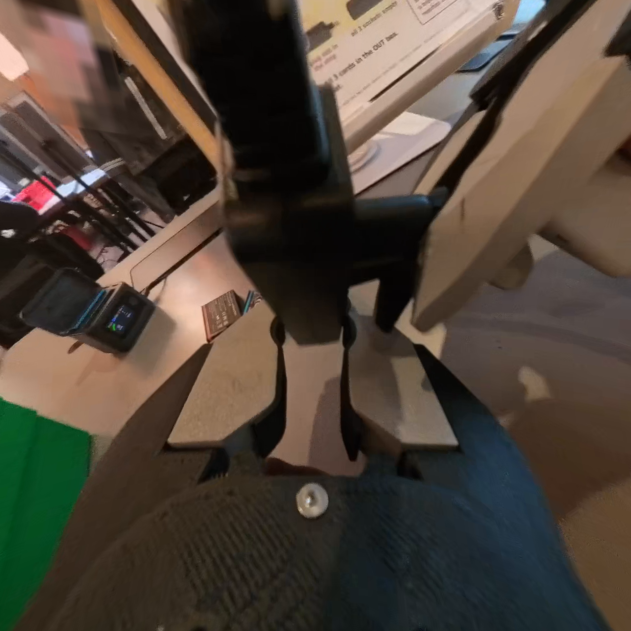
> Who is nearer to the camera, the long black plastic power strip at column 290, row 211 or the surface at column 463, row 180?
long black plastic power strip at column 290, row 211
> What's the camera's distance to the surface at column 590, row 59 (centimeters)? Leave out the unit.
5.6
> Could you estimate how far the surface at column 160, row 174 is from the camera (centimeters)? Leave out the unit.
153.4
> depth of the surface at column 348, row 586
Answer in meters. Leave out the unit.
0.040
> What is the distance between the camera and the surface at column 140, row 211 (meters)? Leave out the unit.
3.065
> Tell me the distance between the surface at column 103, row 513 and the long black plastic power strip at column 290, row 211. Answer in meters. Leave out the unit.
0.068
